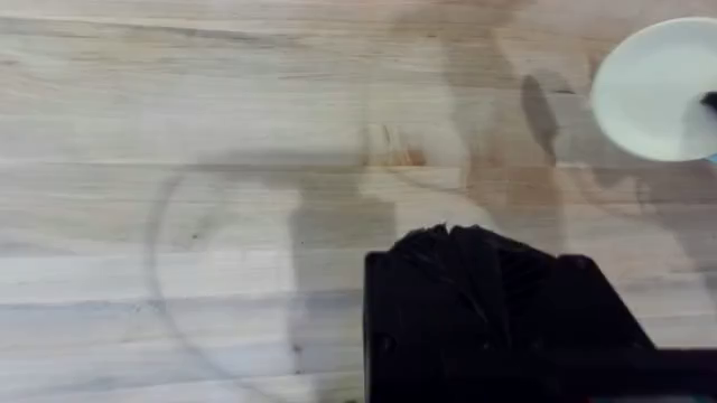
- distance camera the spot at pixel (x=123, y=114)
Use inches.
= 15.9
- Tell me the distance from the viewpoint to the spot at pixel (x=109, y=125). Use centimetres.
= 40.2
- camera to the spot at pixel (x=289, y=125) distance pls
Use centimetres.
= 43.3
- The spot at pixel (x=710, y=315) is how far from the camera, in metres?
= 0.538
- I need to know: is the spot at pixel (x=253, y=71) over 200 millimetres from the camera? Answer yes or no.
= yes
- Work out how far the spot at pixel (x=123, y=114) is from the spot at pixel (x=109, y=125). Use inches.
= 0.7
